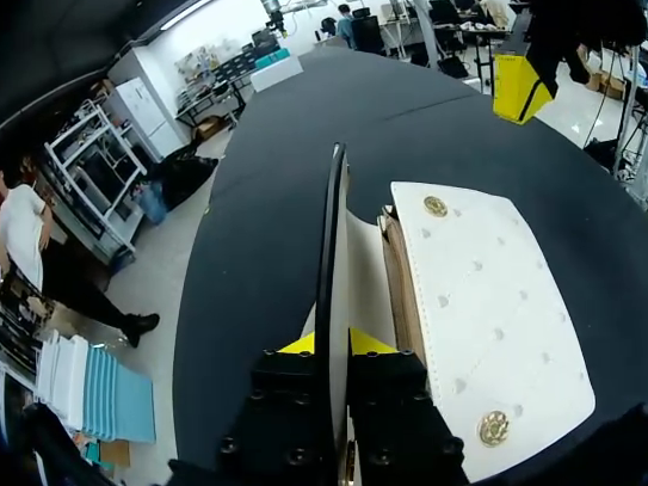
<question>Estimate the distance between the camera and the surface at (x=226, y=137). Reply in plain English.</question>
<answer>The estimated depth of the surface at (x=226, y=137) from the camera is 3868 millimetres.</answer>
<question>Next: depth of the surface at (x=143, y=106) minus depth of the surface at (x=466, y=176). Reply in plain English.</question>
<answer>The surface at (x=143, y=106) is farther from the camera than the surface at (x=466, y=176) by 2847 millimetres.</answer>
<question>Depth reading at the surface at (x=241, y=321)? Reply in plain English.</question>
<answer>The surface at (x=241, y=321) has a depth from the camera of 286 millimetres.</answer>
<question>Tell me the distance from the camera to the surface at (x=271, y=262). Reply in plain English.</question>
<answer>The surface at (x=271, y=262) is at a depth of 330 millimetres.</answer>
